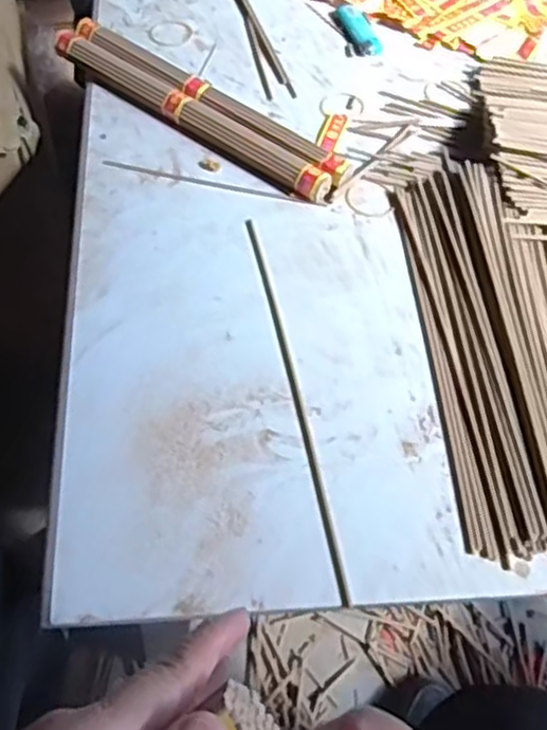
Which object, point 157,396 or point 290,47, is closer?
point 157,396

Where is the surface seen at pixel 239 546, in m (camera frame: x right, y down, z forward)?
(-0.021, 0.112, 0.470)

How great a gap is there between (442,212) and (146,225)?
24.8 cm

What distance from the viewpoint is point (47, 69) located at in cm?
131.3

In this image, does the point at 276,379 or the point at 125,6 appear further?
the point at 125,6

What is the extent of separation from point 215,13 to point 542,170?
389 millimetres

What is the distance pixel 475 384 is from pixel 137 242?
11.24 inches

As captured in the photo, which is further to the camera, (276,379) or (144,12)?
(144,12)

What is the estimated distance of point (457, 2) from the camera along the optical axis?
803 millimetres

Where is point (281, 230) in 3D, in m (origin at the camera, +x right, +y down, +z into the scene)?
(0.007, -0.111, 0.613)

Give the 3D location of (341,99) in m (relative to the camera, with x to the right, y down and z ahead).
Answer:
(0.065, -0.255, 0.709)

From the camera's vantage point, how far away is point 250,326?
0.56 metres

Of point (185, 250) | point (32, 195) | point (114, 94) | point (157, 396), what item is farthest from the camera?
point (32, 195)

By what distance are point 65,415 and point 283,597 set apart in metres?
0.19

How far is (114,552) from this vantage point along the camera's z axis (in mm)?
462

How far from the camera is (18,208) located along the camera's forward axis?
37.22 inches

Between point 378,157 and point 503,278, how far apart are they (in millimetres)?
168

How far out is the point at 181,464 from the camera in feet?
1.63

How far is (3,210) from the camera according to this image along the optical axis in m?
0.93

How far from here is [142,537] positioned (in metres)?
0.47

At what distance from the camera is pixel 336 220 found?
0.62 m

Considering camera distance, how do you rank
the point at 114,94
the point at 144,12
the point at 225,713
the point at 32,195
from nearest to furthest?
the point at 225,713
the point at 114,94
the point at 144,12
the point at 32,195

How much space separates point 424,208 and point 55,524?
1.271 feet
